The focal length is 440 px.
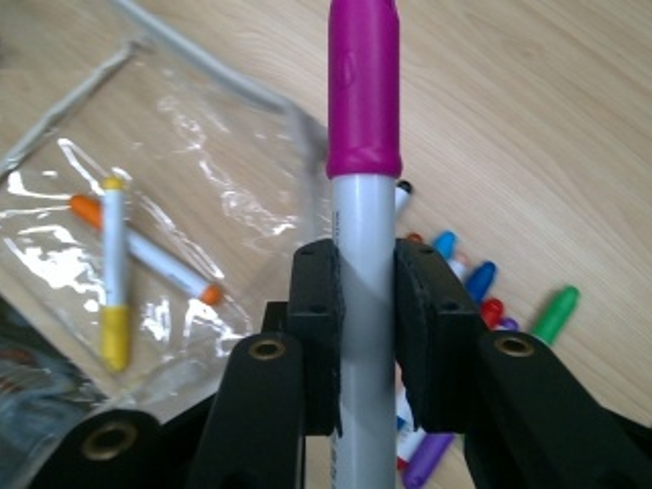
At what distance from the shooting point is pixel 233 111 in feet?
1.164

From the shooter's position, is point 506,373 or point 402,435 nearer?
point 506,373

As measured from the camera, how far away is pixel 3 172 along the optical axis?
1.113ft

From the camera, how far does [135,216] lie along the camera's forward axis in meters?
0.336

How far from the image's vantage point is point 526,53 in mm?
368

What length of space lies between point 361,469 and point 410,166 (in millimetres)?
284

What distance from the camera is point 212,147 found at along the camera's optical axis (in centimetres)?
34.8

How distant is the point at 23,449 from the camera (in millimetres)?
314

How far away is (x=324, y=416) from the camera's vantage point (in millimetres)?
74

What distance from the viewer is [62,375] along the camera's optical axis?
12.62 inches

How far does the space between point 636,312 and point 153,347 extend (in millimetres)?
354

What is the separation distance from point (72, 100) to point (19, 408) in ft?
0.780

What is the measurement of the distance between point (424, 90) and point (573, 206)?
0.148 m

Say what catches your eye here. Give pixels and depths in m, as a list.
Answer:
- pink-capped marker [363,184]: 0.096 m

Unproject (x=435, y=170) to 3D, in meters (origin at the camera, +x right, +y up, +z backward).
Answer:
(0.085, 0.058, -0.346)

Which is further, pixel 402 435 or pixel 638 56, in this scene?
pixel 638 56

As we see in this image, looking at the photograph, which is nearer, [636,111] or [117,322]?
[117,322]

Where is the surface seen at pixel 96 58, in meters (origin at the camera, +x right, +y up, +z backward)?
(-0.189, 0.154, -0.362)
